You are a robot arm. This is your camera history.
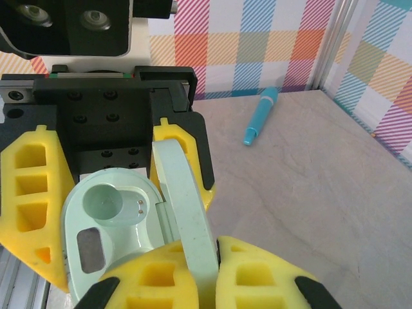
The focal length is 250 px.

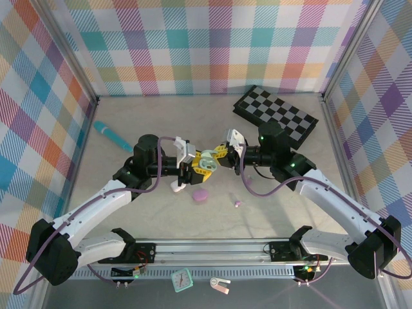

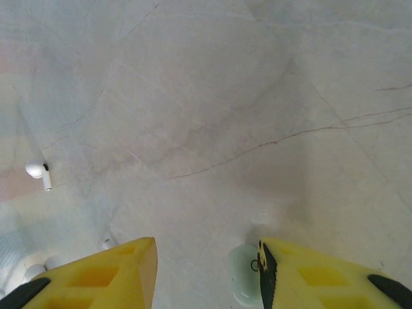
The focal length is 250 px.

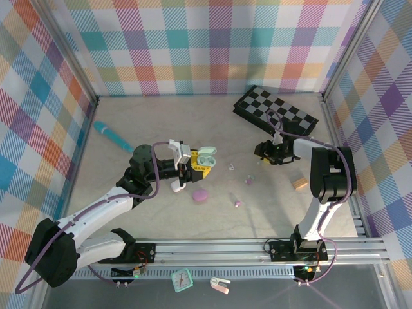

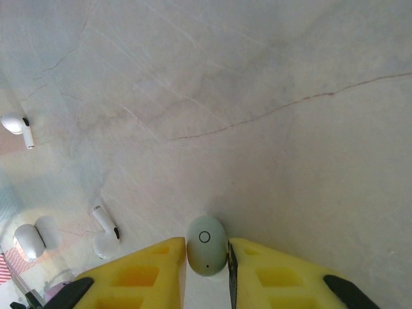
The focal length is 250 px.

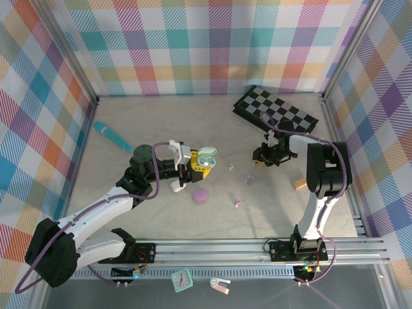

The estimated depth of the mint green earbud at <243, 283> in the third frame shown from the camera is 0.102 m.
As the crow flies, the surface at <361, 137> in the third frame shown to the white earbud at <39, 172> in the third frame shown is 0.260 m.
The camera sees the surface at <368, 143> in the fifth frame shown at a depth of 0.060 m.
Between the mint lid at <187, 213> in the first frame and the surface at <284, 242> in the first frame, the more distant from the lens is the surface at <284, 242> in the first frame.
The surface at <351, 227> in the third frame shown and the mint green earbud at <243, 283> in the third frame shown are 0.048 m apart.
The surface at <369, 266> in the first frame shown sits 0.389 m from the camera.
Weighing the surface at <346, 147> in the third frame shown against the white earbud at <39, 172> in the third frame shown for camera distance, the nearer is the surface at <346, 147> in the third frame shown.
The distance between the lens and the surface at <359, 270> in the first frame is 0.383 m.
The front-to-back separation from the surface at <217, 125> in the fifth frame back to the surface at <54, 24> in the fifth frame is 0.047 m.
